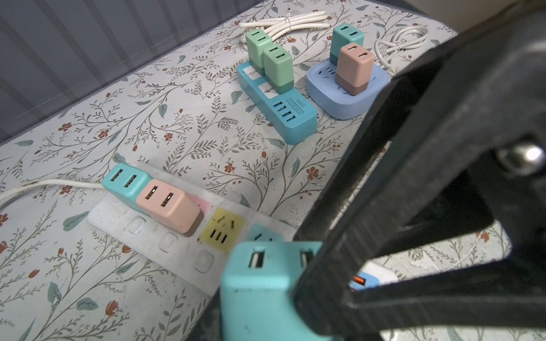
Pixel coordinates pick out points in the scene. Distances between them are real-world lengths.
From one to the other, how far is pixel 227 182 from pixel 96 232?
15.6 centimetres

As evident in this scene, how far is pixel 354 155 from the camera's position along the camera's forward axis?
3.61 inches

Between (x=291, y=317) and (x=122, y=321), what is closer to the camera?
(x=291, y=317)

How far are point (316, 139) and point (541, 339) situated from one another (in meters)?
0.258

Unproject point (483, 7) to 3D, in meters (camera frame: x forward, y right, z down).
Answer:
(0.070, 0.068, -0.049)

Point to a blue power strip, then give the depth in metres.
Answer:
(295, 125), 0.286 metres

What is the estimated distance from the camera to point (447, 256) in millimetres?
215

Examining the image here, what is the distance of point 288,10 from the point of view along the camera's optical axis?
0.512 metres

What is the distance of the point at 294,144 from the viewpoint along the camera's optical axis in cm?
30.8

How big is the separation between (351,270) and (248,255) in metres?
0.037

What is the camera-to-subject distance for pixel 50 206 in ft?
0.993

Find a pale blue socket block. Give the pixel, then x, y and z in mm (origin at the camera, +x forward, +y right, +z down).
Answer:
(344, 104), at (295, 94, -81)

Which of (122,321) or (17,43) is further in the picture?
(17,43)

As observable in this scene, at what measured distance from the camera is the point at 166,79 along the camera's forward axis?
42.0 centimetres

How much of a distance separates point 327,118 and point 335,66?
7.7 cm

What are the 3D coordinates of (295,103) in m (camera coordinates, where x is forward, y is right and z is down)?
(0.305, 0.031, -0.084)

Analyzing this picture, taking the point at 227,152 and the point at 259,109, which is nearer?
the point at 227,152

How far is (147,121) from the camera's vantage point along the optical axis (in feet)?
1.200

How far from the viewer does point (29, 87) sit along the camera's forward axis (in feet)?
1.300
